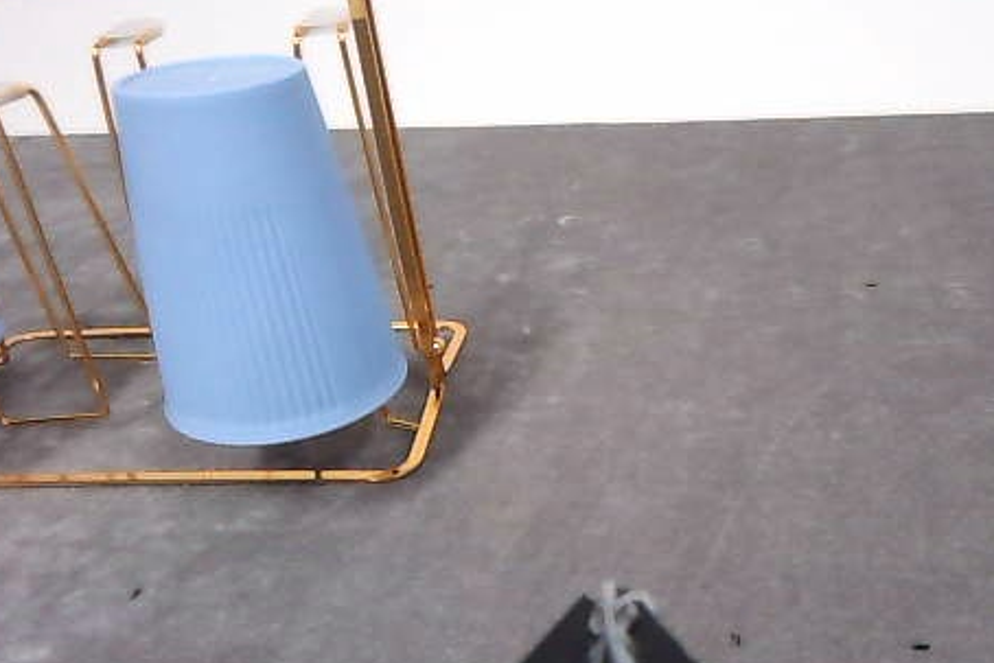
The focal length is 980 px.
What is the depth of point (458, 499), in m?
0.358
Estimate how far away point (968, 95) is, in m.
0.707
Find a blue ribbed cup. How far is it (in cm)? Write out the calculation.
Position in the image: (272, 316)
Opposite edges: (227, 58), (294, 437)
Size in pixels = sqrt((294 - 227)^2 + (437 - 58)^2) = 385 px
True size ≈ 11.7 cm
Depth = focal length * true size / size in pixels = 980 * 11.7 / 385 = 29.8 cm
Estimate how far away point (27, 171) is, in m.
0.723
